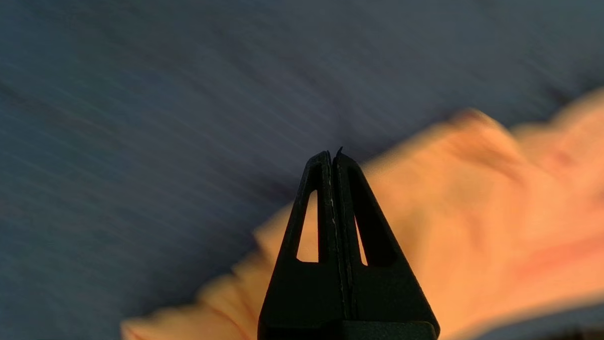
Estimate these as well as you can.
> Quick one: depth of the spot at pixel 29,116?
Close to 142mm.
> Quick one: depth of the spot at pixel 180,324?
Close to 168mm.
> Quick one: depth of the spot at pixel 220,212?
Close to 170mm.
